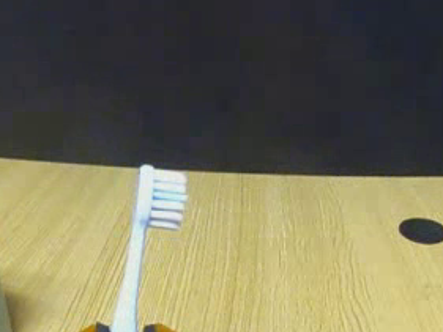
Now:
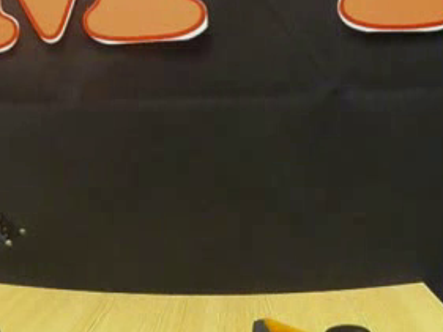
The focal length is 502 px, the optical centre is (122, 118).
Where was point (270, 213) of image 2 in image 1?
[343, 84]
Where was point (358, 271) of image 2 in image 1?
[428, 156]
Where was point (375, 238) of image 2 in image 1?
out of view
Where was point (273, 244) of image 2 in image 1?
[343, 120]
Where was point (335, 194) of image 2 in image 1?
[413, 69]
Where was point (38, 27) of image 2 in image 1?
out of view
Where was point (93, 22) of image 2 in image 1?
out of view
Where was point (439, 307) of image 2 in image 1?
out of view
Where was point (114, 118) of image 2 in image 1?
out of view
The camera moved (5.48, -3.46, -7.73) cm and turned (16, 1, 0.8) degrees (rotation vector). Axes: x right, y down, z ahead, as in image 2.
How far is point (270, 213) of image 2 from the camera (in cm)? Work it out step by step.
In image 1: (343, 84)
Lens distortion: too large to triangulate
Depth by eye: about 59.7 cm
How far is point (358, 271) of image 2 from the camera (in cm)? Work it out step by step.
In image 1: (428, 156)
Lens distortion: too large to triangulate
Depth by eye: about 57.6 cm
